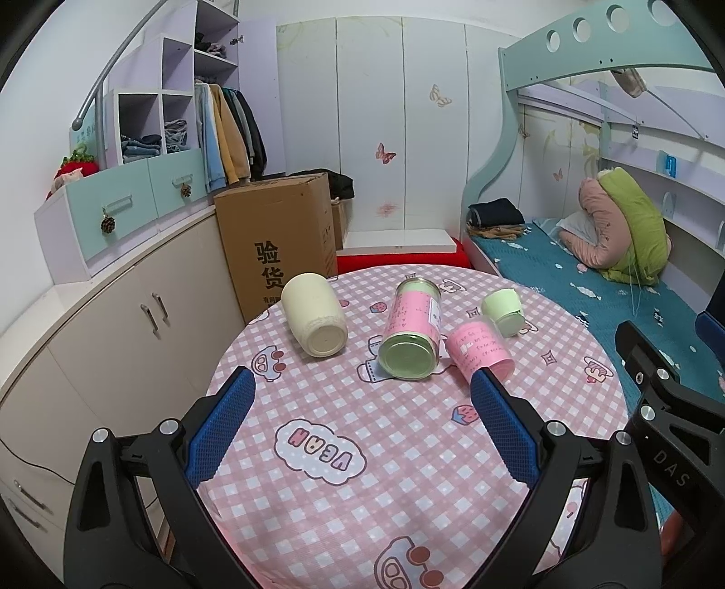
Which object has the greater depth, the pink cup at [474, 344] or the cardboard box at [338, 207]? The cardboard box
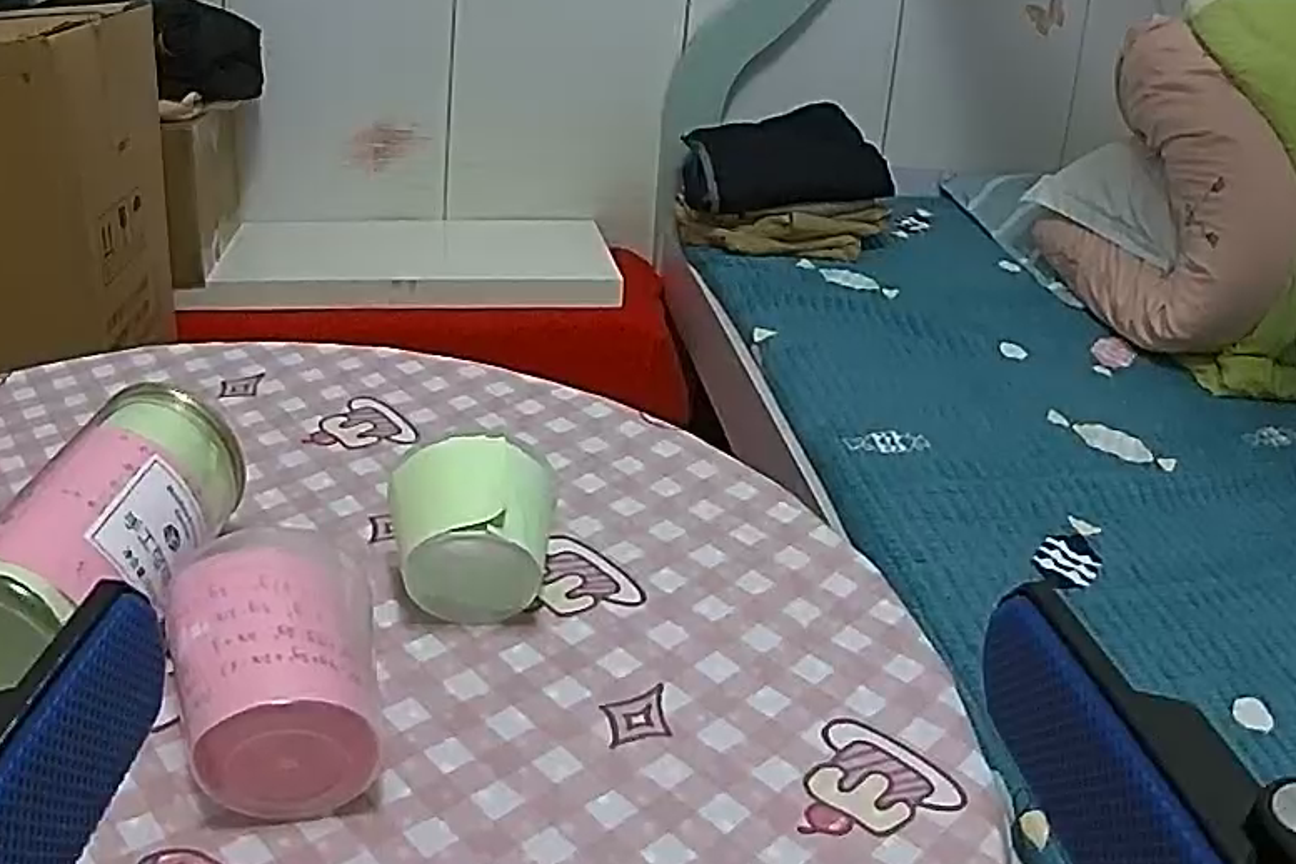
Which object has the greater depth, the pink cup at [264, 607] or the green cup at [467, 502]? The green cup
